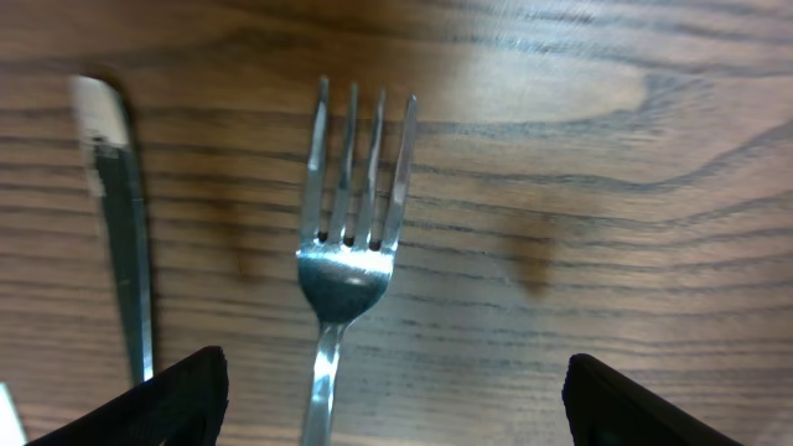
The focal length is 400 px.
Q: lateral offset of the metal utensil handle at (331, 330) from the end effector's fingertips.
Best guess: 18 mm to the left.
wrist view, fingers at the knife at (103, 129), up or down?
Looks like up.
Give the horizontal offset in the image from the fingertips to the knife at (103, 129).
Roughly 67 mm to the left.
